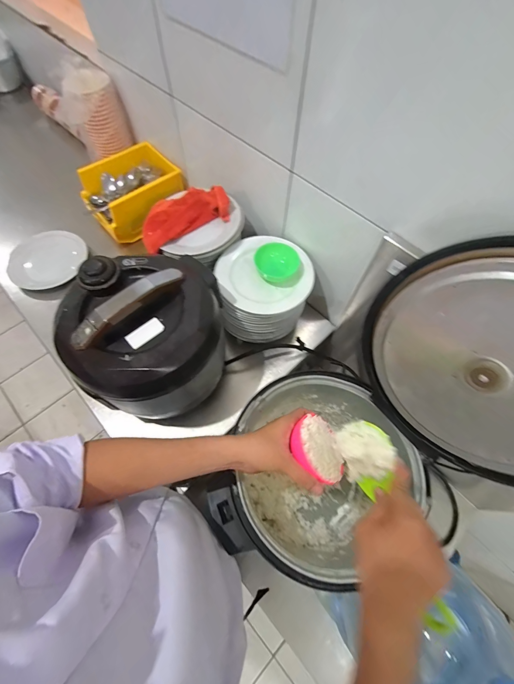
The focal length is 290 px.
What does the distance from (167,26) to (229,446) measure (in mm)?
830

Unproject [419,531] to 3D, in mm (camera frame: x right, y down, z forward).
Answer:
(167, 196, 300)

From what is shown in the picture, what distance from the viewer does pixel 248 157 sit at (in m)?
0.72

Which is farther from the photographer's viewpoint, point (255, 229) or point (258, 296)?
point (255, 229)

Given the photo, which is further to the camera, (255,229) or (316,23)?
(255,229)

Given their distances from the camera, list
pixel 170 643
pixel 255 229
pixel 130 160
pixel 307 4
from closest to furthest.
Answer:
pixel 170 643 → pixel 307 4 → pixel 255 229 → pixel 130 160

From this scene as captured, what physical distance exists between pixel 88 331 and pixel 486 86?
2.318ft

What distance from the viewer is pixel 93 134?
0.98m

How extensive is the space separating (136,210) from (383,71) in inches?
27.55

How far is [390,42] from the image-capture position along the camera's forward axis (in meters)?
0.40

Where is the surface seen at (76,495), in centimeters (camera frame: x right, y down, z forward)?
(-22.7, 19.3, 36.4)

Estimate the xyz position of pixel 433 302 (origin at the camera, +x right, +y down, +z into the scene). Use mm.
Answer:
(260, -58, 426)

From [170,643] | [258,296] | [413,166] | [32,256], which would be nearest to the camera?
[170,643]

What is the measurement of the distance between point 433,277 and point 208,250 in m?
0.46

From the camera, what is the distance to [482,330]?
401 mm

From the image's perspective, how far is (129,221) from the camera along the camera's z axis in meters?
0.88

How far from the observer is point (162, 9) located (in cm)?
56.5

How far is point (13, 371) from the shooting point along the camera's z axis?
168.2 centimetres

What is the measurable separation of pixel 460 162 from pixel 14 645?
772 millimetres

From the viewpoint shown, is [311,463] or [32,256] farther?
[32,256]

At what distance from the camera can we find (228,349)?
76.4 centimetres

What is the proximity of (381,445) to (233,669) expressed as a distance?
1.131 feet

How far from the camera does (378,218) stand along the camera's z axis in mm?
562
